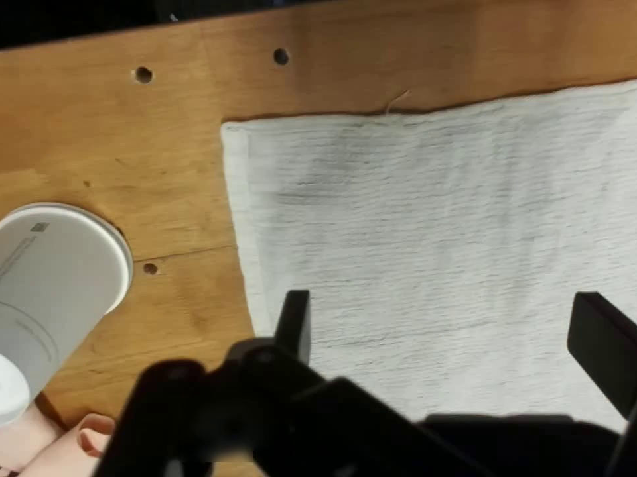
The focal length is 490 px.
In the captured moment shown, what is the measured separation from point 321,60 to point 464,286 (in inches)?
7.62

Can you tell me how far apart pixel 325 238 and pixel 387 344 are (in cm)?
10.8

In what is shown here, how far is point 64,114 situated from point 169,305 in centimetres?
14.4

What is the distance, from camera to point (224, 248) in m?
0.344

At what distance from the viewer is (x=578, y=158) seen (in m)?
0.318

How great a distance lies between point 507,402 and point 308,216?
0.829ft

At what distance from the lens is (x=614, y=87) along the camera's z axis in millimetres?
295

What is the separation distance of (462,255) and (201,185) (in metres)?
0.189

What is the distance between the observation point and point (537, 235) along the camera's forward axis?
0.344 metres

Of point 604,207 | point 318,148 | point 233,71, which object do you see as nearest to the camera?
point 233,71

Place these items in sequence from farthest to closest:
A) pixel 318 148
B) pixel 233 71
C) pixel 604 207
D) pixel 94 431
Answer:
pixel 94 431 → pixel 604 207 → pixel 318 148 → pixel 233 71

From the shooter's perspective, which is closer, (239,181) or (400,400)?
(239,181)

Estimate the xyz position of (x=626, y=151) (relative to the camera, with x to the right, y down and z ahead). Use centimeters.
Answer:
(20.7, -5.9, 31.6)

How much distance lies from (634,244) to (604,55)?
0.143 m

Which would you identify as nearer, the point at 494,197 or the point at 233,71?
the point at 233,71

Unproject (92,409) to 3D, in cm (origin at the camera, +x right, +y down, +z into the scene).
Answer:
(-18.3, 14.0, 40.9)

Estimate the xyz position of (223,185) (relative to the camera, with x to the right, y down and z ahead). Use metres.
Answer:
(-0.062, -0.035, 0.323)

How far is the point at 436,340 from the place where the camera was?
386mm

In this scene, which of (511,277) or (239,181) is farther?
(511,277)

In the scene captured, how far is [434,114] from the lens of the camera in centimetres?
30.2

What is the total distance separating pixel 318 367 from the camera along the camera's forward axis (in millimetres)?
394

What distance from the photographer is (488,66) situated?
0.290 meters

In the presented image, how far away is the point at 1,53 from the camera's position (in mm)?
283
